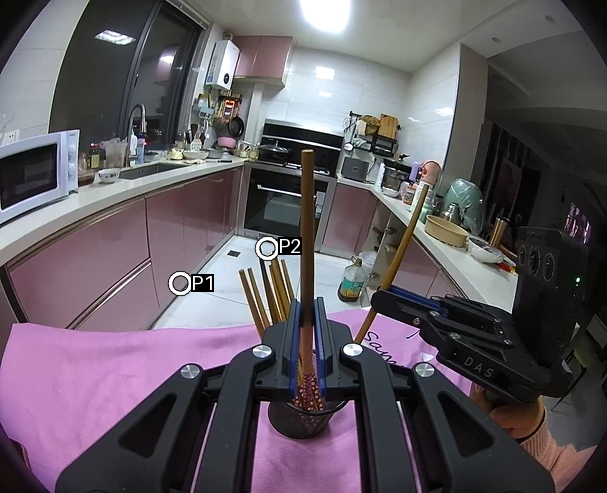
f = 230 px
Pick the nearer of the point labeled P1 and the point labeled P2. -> point labeled P1
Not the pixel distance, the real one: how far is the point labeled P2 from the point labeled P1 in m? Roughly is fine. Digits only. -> 1.0
